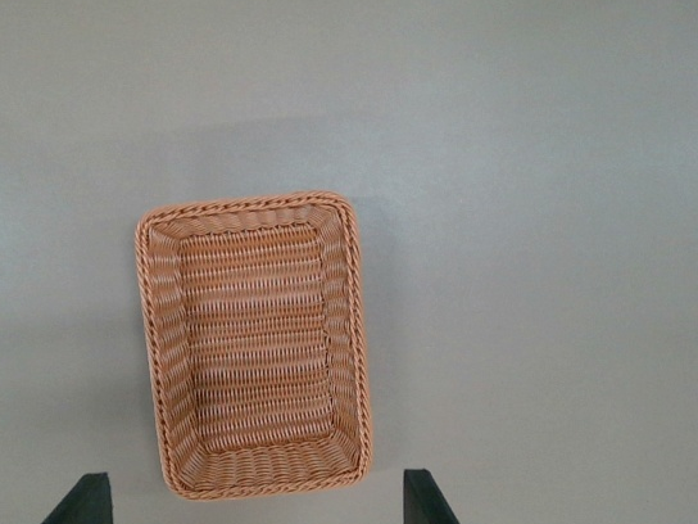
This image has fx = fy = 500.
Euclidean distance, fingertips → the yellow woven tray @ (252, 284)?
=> 17.7 inches
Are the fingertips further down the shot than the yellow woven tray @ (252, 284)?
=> yes
